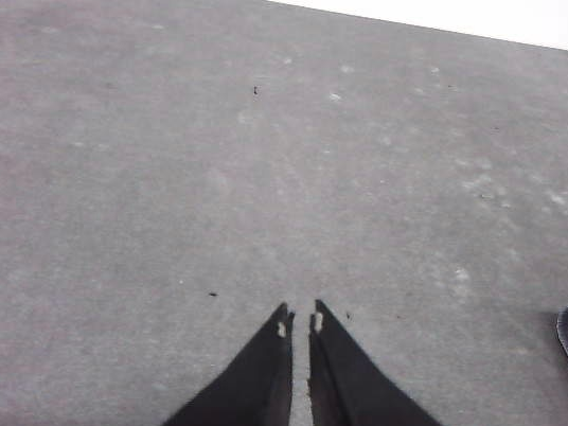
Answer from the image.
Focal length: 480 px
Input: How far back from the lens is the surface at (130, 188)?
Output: approx. 32 centimeters
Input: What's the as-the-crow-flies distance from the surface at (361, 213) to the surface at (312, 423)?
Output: approx. 16 centimeters
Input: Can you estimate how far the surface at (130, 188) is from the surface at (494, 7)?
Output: approx. 60 centimeters
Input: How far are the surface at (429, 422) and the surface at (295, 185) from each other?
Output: approx. 28 centimeters
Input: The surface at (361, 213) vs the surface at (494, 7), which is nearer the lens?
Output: the surface at (361, 213)
